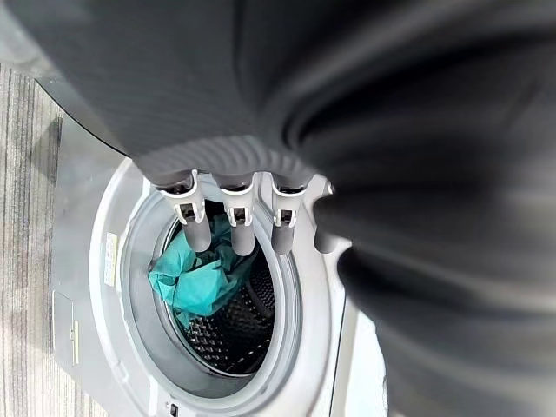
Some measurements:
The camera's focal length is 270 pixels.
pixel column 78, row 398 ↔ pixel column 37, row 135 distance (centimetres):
73
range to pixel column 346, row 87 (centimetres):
6
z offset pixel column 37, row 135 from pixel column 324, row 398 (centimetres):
23
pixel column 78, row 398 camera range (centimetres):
79
